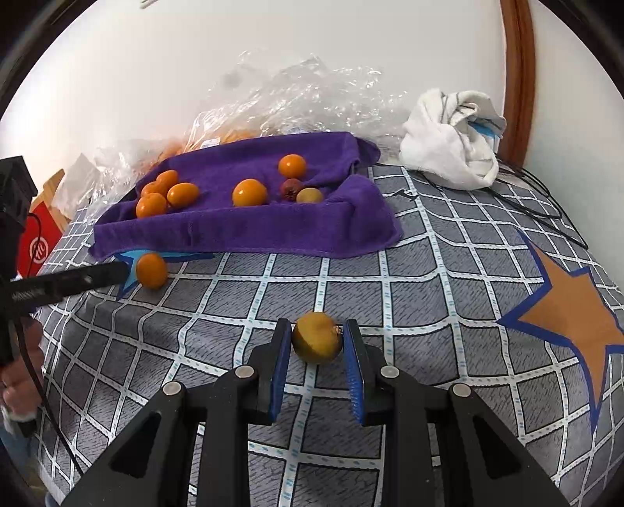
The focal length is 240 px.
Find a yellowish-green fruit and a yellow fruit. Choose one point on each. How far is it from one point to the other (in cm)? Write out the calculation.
Yellowish-green fruit: at (317, 340), depth ≈ 11.2 cm
Yellow fruit: at (311, 194), depth ≈ 20.4 cm
Offset in the image plane ≈ 9.8 cm
Depth offset = 20.4 − 11.2 = 9.2 cm
Distance = √(offset in the image plane² + depth offset²) = √(9.8² + 9.2²) = 13.4 cm
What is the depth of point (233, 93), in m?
0.375
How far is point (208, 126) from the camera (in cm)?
40.1
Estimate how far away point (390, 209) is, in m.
0.201
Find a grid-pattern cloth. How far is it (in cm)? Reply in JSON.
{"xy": [428, 300], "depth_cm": 14.1}
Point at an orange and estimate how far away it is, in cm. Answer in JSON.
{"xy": [250, 192], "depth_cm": 21.8}
